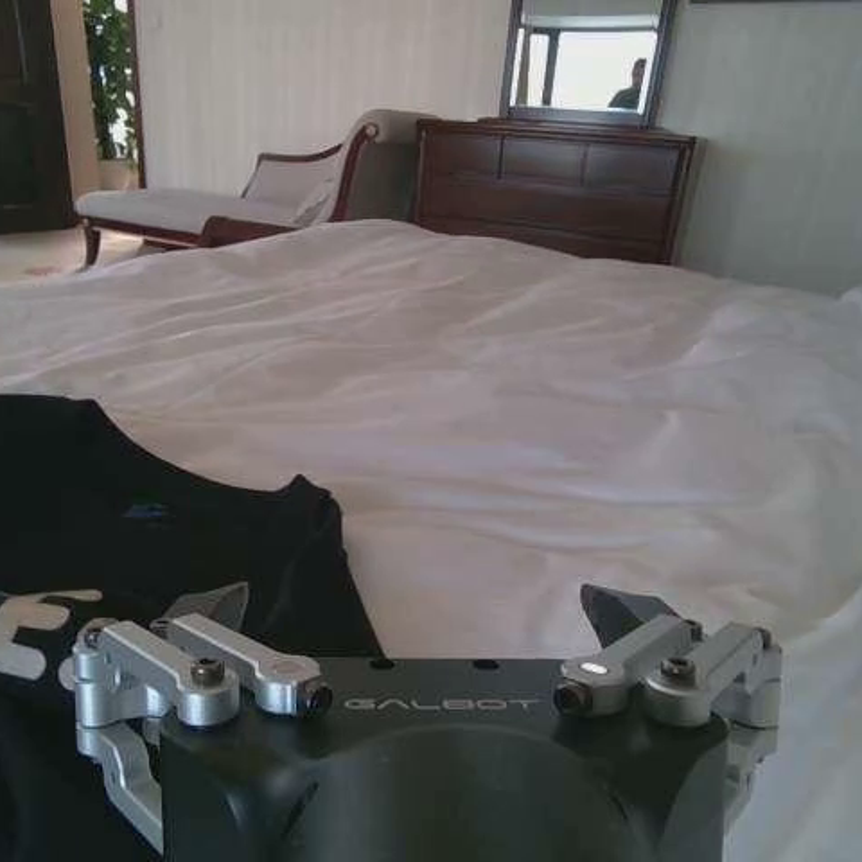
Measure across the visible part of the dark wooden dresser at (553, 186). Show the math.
Actual size ≈ 110.5 cm
Edge pixels: (419, 174), (682, 199)
Size in the image = √((682 − 419)² + (199 − 174)²) = 264 px
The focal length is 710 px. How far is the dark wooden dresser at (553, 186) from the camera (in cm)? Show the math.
Distance = focal length × actual size ÷ size in the image = 710 × 110.5 ÷ 264 = 297.2 cm
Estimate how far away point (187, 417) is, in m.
0.603
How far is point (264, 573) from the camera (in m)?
0.410
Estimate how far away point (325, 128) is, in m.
3.737
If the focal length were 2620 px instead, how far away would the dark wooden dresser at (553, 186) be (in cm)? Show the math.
Distance = focal length × actual size ÷ size in the image = 2620 × 110.5 ÷ 264 = 1096.6 cm
